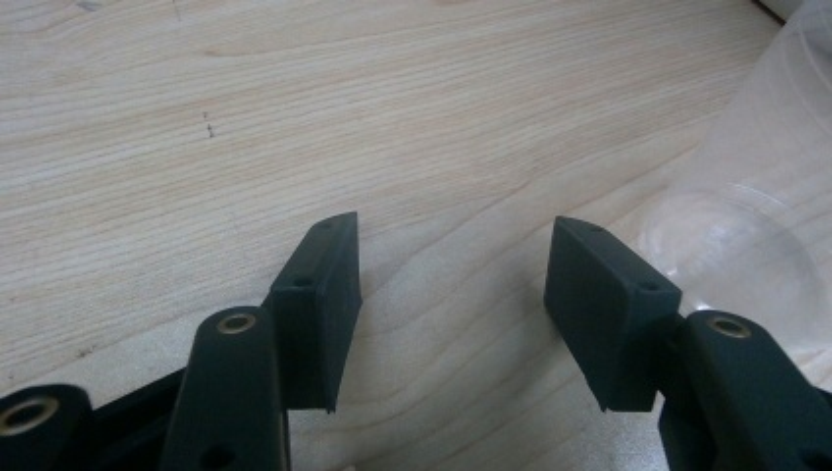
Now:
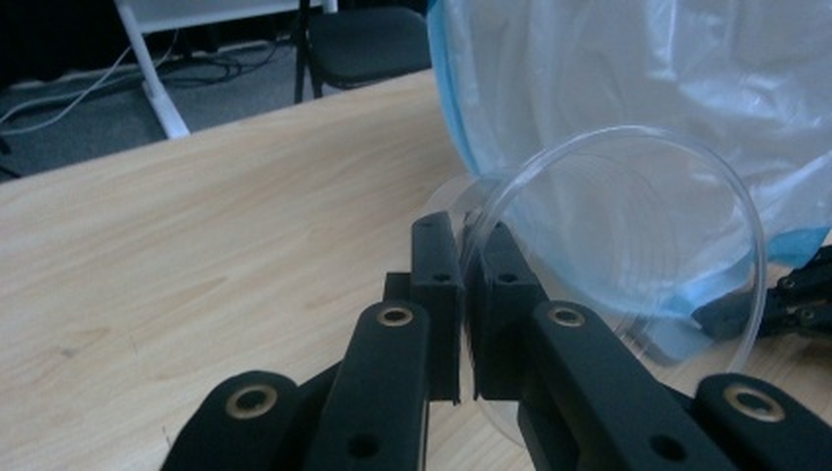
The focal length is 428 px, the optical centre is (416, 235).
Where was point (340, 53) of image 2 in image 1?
out of view
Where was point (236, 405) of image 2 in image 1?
on the gripper
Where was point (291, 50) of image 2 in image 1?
out of view
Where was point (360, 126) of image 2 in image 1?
out of view
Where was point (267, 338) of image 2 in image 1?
[372, 31]
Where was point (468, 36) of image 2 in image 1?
out of view
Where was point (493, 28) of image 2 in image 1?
out of view
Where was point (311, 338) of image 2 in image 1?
[440, 41]
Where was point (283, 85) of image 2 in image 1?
out of view
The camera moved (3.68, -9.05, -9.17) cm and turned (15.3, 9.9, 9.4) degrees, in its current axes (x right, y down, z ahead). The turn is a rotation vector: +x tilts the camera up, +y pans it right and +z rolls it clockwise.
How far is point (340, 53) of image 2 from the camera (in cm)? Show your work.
In image 1: out of view, so can't triangulate
Depth by eye ≈ 95.4 cm
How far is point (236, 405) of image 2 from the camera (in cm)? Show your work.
In image 1: it moves with the camera, so can't triangulate
Depth by eye ≈ 5.7 cm
